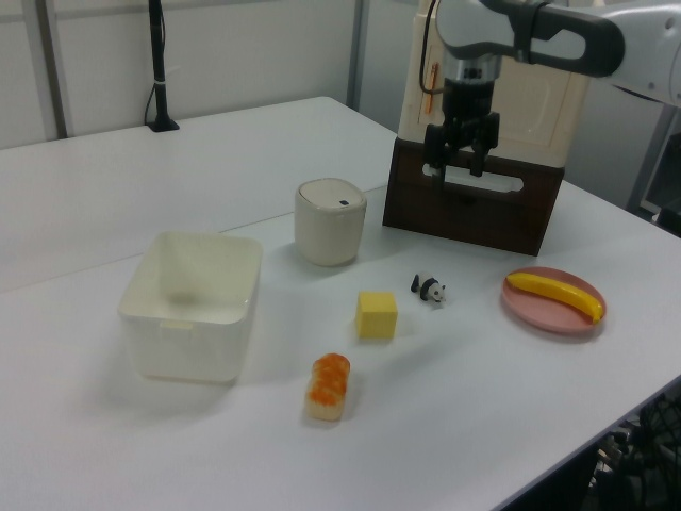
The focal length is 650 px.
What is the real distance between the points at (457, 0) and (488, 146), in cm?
32.2
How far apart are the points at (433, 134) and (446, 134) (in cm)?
3.7
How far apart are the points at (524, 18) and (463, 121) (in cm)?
26.9
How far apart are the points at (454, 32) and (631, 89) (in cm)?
22.1
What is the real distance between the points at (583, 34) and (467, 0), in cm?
15.7
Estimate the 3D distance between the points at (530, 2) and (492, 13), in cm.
7.8
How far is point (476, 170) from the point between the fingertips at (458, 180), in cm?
4.3
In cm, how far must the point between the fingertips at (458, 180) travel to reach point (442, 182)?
5.2
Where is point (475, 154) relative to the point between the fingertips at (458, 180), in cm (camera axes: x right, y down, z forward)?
3.0, -4.4, 1.2
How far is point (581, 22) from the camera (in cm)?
68.7
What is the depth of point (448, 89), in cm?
97.1
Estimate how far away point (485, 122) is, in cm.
103.9
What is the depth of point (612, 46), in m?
0.673
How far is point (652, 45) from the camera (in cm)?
66.0
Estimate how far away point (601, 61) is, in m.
0.684
